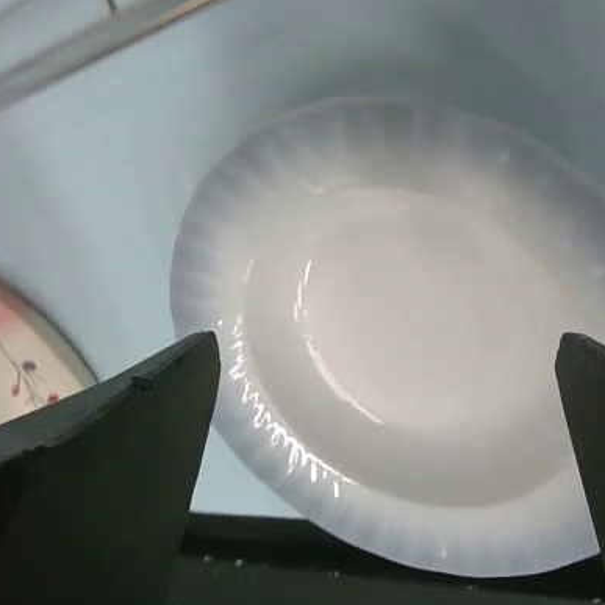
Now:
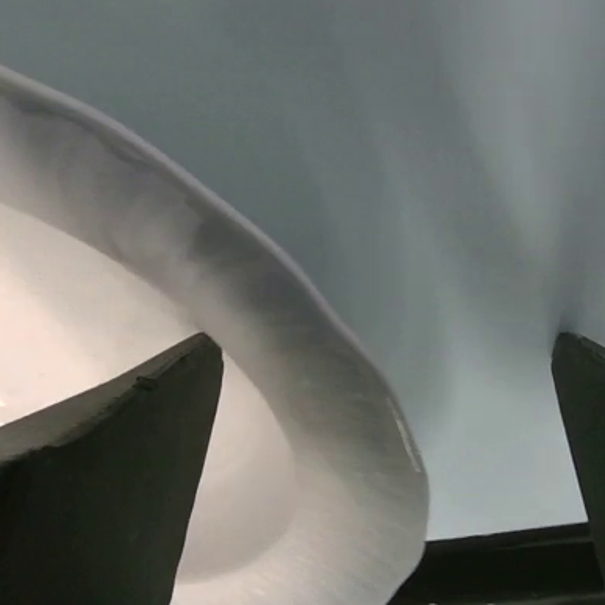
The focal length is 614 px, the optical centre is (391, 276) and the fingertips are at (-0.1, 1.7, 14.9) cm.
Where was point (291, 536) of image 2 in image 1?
[556, 484]
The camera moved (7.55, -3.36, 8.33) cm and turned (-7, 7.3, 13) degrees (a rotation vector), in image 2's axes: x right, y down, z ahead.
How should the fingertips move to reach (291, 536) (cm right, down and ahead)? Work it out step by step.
Same point in image 1: (556, 484)
Lens distortion: small
Corrected for the turn = (556, 484) rotated by (7, -7.3, -13) degrees = (503, 368)
Parallax in x = 503 - 291 = 212 px
Pixels from centre = 503 - 391 = 112 px
Depth = (focal length · move right - pixels from centre · move ahead) / parallax = (614 · 7.55 - 112 · 8.33) / 212 = (4635.7 - 932.96) / 212 = 3702.74 / 212 = 17.5 cm
Right of the camera = (x - centre x) · depth / focal length = (291 - 391) · 17.5 / 614 = -2.9 cm
Down from the camera = (y - centre y) · depth / focal length = (536 - 276) · 17.5 / 614 = 7.4 cm
Offset = (right, down, depth) - fingertips = (-2.9, 7.4, 17.5) - (-0.1, 1.7, 14.9) = (-2.8, 5.7, 2.6) cm
Would the fingertips close on that exact spot? no
